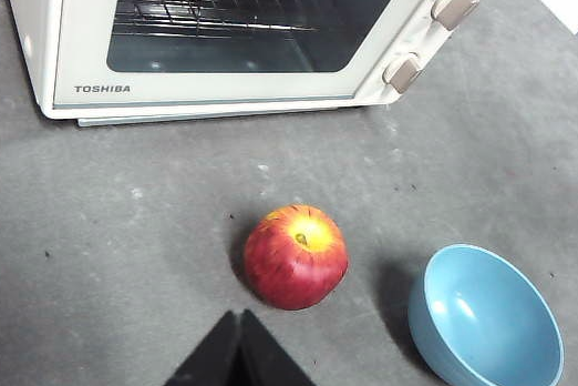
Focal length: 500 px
The true width of the dark-red apple at x=297, y=255 is 8 cm.
The distance from the empty blue bowl at x=485, y=320 to the dark-red apple at x=297, y=255 is 20 cm.
Looking at the dark-red apple at x=297, y=255 and the empty blue bowl at x=485, y=320, the one further back is the empty blue bowl.
